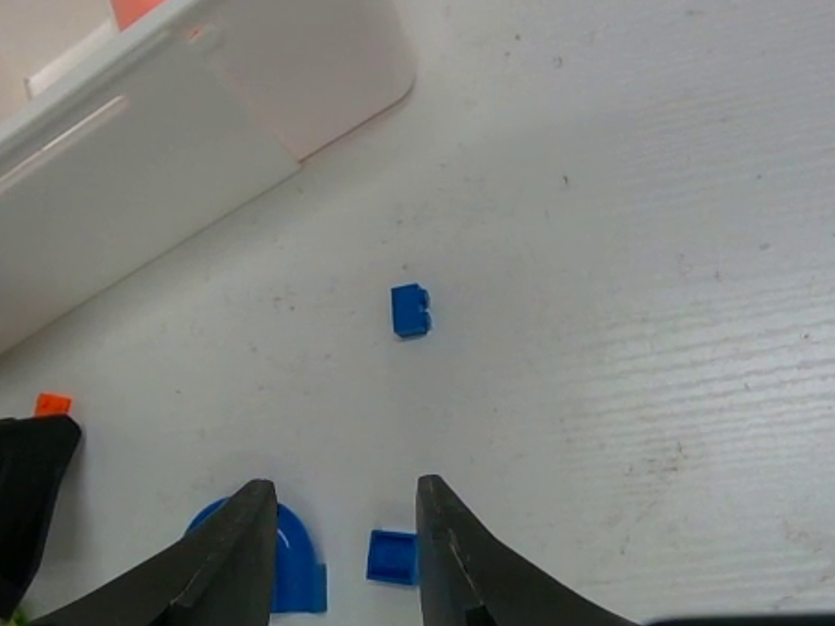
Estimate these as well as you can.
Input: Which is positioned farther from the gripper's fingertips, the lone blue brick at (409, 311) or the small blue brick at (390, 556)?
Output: the lone blue brick
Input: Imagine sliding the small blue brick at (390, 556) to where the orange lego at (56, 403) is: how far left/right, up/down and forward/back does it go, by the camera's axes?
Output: left: 137 mm, up: 48 mm, forward: 72 mm
